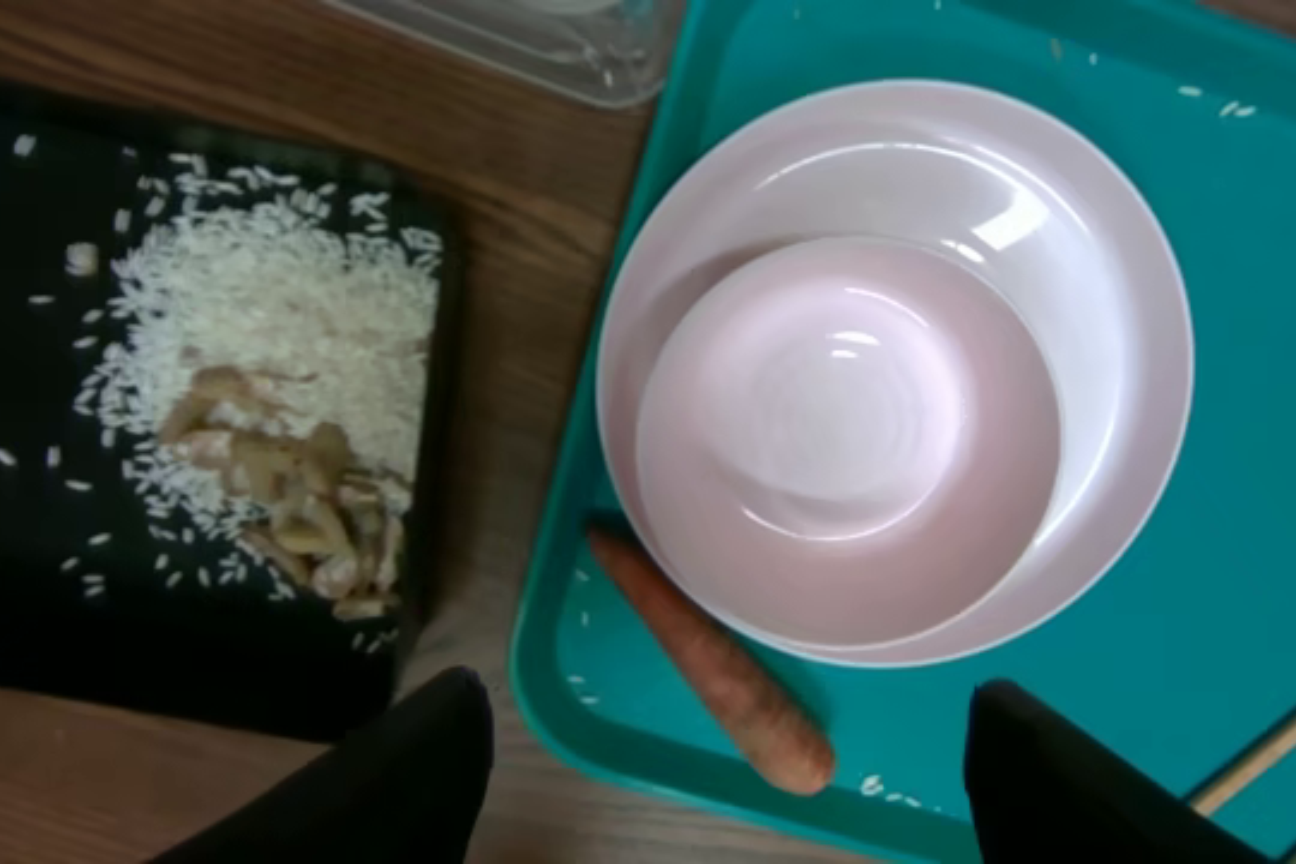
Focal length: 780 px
Of two statements, 'the black tray at (231, 658) is left of the centre' and 'the black tray at (231, 658) is right of the centre', which is true, the first or the second?
A: the second B: the first
Answer: B: the first
Sorting the image centre and the black tray at (231, 658) by x descending, which comes first, the object or the centre?
A: the centre B: the object
Answer: A: the centre
With the camera turning rightward, would whatever is at the centre of the current view leave the shot earlier or later than the bowl at (850, 452)?
A: later B: earlier
Answer: B: earlier
